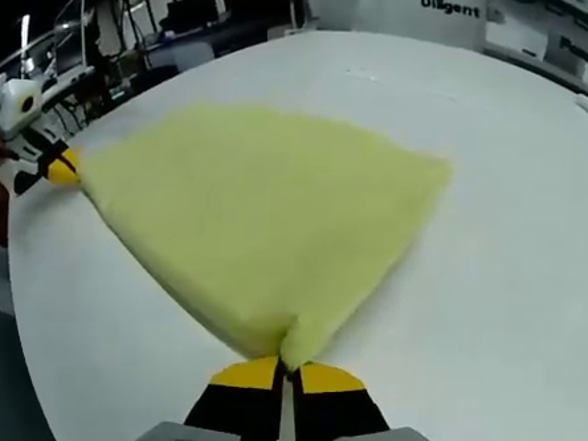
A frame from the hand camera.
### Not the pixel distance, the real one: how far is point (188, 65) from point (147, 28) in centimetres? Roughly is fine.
373 cm

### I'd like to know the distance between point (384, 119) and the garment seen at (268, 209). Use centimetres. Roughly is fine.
19 cm

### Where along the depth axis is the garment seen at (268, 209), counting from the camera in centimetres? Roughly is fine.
19 cm

